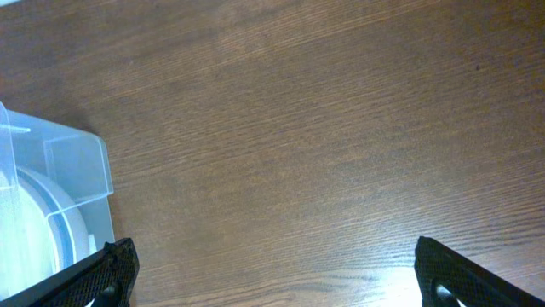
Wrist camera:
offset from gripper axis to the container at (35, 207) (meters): left 0.216, down 0.079
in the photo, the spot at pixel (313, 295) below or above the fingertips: below
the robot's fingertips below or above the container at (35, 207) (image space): below
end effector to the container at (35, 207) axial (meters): 0.134
